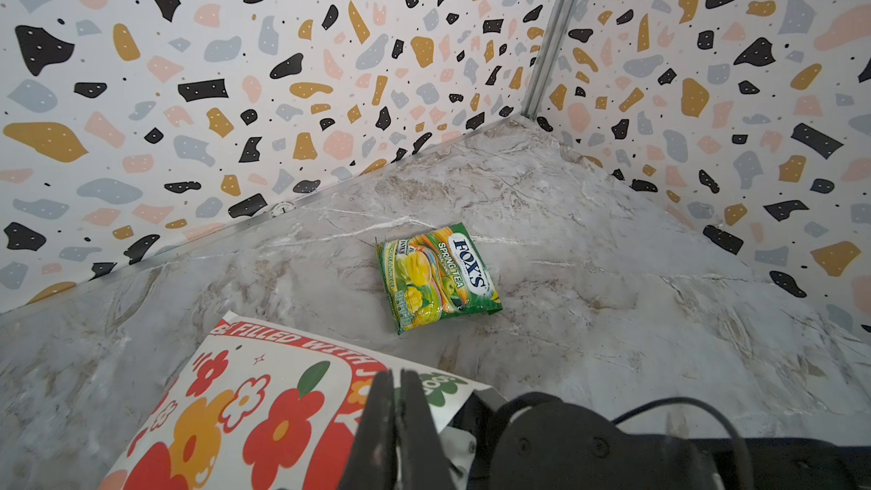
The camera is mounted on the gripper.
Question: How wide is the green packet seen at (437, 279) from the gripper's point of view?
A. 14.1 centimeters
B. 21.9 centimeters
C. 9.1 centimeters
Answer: A

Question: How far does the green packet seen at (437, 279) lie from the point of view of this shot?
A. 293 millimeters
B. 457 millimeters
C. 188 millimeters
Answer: B

